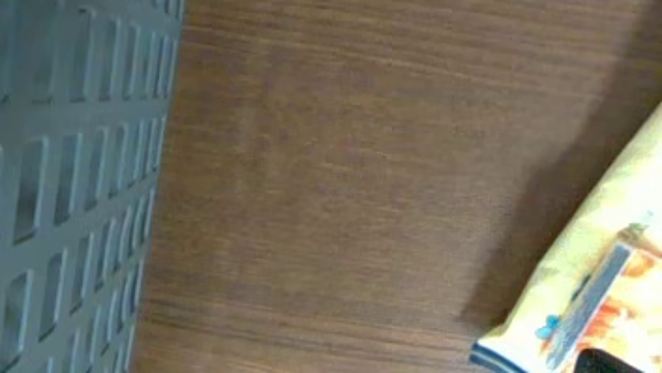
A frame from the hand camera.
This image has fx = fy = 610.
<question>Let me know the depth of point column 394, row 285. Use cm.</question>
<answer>34.4 cm or so.</answer>
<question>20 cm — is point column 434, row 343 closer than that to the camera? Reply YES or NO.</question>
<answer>NO</answer>
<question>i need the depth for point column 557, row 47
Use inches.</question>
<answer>Maybe 12.7 in.</answer>
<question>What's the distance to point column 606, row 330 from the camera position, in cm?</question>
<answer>Close to 29.0 cm.</answer>
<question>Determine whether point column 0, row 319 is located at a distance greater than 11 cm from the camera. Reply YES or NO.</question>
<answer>YES</answer>
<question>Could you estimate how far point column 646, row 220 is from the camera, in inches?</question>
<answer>The depth is 11.9 in.</answer>
